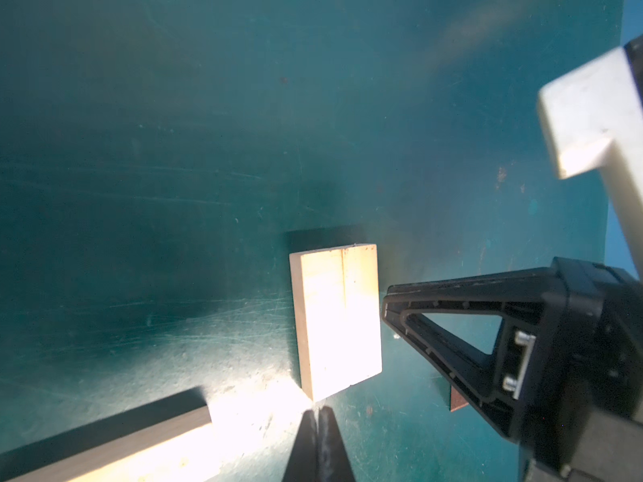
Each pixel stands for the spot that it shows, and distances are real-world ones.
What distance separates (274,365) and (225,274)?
0.054 m

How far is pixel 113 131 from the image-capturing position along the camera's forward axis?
10.6 centimetres

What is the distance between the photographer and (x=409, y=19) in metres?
0.186

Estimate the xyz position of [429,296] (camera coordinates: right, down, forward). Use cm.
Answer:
(5.4, 2.7, 13.5)

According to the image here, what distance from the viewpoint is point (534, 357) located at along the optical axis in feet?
0.322

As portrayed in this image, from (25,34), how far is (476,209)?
0.879ft

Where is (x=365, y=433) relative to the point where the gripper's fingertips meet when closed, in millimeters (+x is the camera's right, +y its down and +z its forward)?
(33, 63, 86)

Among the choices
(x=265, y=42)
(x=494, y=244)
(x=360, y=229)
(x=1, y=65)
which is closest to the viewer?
(x=1, y=65)

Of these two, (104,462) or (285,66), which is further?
(285,66)

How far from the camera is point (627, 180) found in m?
0.083

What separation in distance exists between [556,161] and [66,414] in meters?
0.198

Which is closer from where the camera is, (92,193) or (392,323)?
(92,193)

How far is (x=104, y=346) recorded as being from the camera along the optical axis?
10.3 cm

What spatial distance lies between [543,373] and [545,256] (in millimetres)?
263

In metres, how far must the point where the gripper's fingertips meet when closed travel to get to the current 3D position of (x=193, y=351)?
0.066

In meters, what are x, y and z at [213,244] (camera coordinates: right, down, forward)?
(-0.050, 0.002, 0.124)

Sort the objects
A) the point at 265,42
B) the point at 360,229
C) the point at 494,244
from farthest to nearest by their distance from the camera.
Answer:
the point at 494,244 > the point at 360,229 > the point at 265,42

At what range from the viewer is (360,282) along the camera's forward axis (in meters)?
0.151

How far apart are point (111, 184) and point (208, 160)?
3.8 centimetres

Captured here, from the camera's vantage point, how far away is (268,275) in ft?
0.454

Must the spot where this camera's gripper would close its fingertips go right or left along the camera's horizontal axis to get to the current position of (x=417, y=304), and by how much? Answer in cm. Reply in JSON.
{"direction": "right", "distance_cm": 5.4}

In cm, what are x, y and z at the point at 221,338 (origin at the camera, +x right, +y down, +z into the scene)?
(-4.9, 4.4, 12.6)

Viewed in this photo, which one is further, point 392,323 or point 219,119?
point 392,323

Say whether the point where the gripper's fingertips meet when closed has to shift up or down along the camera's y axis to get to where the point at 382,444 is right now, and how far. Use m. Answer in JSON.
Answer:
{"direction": "down", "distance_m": 0.077}

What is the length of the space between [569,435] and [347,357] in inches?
3.63

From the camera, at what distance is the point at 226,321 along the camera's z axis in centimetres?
12.7

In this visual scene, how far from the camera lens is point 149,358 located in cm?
11.1
